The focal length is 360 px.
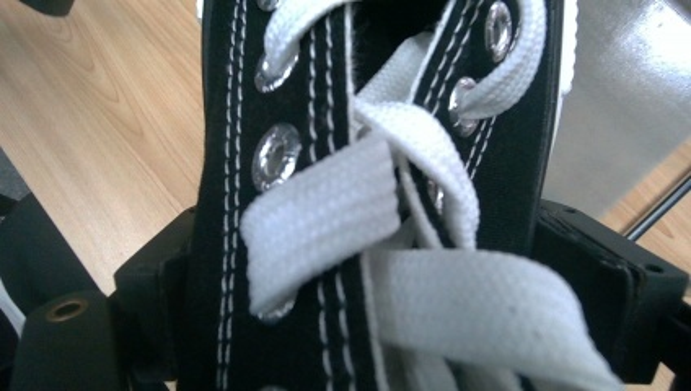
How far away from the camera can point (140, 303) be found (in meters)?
0.06

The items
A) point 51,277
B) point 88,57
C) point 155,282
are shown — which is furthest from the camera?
point 51,277

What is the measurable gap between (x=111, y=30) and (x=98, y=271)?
0.21 m

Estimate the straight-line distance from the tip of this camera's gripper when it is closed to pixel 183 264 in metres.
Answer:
0.06

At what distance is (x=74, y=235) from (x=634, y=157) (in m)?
0.47

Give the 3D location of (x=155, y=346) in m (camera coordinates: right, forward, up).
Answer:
(-0.035, 0.065, -0.028)

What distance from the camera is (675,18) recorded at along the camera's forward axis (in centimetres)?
31.9

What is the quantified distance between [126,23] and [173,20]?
0.04 metres

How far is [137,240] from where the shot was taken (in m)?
0.29

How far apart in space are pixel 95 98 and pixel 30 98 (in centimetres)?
5.7

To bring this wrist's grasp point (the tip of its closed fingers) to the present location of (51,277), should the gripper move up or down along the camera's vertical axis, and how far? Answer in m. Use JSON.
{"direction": "down", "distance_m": 0.077}

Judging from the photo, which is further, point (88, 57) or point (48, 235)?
point (48, 235)

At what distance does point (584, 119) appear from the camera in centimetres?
30.5

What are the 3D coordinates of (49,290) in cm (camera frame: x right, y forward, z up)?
(-29.7, 35.3, -9.6)

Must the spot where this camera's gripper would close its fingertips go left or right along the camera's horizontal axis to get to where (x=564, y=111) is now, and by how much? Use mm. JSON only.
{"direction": "right", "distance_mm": 182}

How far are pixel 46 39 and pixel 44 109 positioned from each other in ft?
0.22

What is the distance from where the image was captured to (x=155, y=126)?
304mm

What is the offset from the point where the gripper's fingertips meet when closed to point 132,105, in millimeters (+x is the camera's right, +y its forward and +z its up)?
(-194, 195, 85)

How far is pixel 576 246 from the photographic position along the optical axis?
0.07 metres

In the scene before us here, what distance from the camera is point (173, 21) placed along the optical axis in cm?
32.1

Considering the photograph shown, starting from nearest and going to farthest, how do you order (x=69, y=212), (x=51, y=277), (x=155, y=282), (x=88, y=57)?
1. (x=155, y=282)
2. (x=69, y=212)
3. (x=88, y=57)
4. (x=51, y=277)

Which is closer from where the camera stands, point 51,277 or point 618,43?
point 618,43

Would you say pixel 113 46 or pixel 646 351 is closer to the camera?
pixel 646 351

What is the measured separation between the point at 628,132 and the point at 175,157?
1.274 ft

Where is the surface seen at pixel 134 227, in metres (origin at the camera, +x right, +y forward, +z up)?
(-0.173, 0.289, -0.026)

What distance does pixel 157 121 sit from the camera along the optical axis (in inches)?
12.01

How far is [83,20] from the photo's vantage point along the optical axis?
32.2 centimetres
